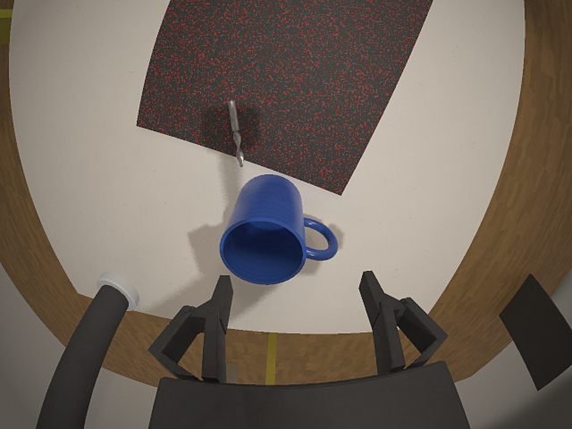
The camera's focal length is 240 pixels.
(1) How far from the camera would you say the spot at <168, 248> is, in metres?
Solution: The spot at <168, 248> sits about 0.303 m away.
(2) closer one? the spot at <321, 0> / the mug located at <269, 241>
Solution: The spot at <321, 0> sits closer.
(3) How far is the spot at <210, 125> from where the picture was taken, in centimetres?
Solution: Estimated at 22.0 cm.
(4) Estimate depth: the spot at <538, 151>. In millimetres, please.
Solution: 933 mm, roughly.
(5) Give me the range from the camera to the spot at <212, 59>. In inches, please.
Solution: That's 7.3 in.
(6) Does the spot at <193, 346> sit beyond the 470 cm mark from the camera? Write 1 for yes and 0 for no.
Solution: 0
